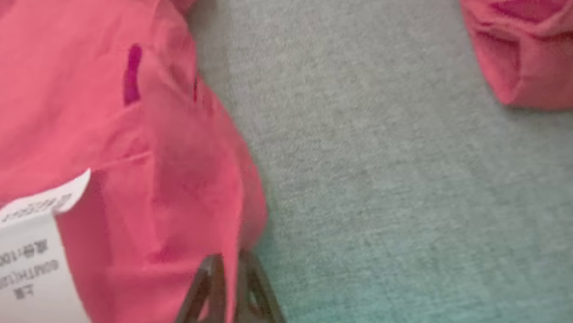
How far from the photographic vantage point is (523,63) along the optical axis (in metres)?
0.125

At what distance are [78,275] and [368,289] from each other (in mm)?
69

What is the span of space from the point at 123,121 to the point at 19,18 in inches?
4.90

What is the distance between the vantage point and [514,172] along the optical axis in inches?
4.76

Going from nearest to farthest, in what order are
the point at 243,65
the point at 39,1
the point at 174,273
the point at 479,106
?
the point at 174,273, the point at 479,106, the point at 243,65, the point at 39,1

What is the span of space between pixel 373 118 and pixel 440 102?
0.021 m

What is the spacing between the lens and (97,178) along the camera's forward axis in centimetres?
11.4

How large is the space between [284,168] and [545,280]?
0.070 meters

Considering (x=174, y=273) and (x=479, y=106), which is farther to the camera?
(x=479, y=106)

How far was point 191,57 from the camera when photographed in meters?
0.144

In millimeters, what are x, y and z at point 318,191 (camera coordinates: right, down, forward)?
(9, 9, 122)

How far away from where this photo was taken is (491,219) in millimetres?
112

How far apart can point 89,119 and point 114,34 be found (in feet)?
0.128

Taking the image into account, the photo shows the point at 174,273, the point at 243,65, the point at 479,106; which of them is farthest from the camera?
the point at 243,65

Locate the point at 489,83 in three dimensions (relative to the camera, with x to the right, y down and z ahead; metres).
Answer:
(0.061, -0.023, 0.141)

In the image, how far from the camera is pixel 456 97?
0.459 feet

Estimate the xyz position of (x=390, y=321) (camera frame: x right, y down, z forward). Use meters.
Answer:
(0.024, 0.037, 0.098)

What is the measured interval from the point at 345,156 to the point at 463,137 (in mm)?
33

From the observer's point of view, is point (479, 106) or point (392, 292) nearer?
point (392, 292)

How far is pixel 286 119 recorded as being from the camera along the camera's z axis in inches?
5.53

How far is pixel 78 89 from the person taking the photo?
148 millimetres

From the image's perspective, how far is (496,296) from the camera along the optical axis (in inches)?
3.95
